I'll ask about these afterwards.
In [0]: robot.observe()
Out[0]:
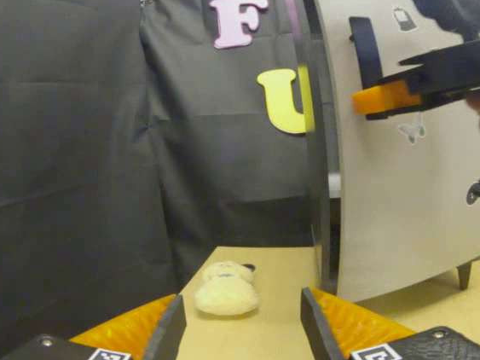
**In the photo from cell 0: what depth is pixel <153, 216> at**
1142mm

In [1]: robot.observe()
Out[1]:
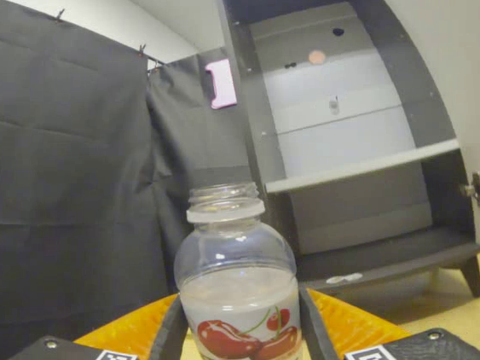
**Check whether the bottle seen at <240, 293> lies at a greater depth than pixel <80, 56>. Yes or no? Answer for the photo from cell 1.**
no

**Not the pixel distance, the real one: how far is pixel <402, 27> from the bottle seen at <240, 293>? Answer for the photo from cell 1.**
625mm

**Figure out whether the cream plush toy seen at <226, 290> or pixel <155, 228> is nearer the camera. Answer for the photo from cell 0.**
the cream plush toy seen at <226, 290>

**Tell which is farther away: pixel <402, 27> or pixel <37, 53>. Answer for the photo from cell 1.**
pixel <37, 53>

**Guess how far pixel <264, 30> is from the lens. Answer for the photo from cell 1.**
763mm

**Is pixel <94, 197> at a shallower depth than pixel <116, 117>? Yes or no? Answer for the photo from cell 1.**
yes

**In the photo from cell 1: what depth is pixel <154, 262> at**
1134mm

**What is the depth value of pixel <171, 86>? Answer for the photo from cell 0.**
1140mm

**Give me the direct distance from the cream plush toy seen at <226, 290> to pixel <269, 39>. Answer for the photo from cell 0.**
1167mm

